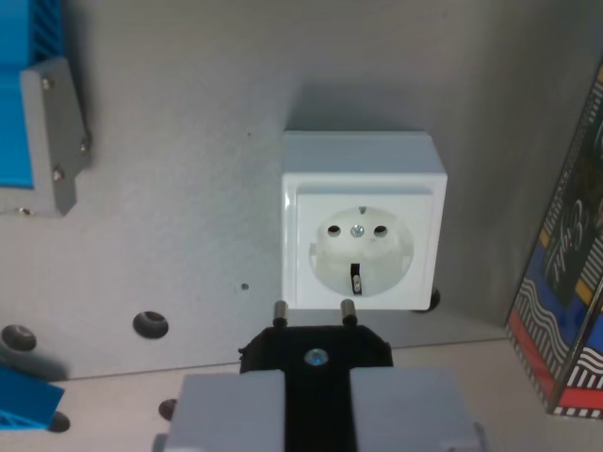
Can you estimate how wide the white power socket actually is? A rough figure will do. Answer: 6 cm.
